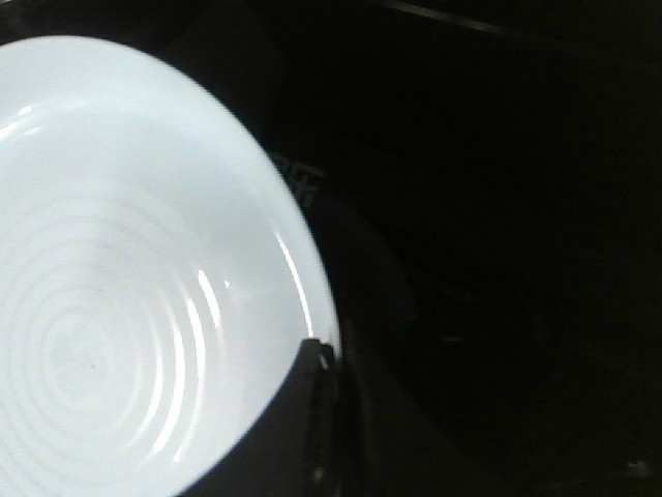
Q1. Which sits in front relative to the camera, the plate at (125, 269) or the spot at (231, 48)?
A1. plate at (125, 269)

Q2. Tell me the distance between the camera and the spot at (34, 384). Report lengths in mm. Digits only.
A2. 145

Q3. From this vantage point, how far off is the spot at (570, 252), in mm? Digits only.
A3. 167

